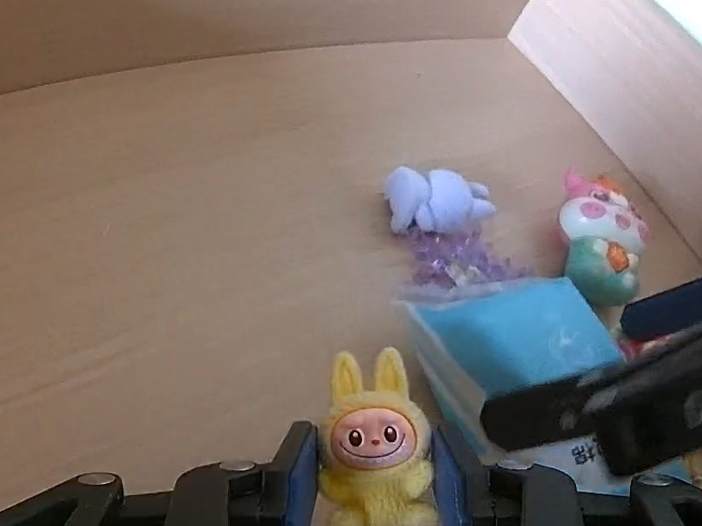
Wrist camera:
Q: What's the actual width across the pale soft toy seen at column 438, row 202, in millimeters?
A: Probably around 29 mm.
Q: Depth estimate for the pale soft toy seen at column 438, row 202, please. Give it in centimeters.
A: 28.6 cm, roughly.
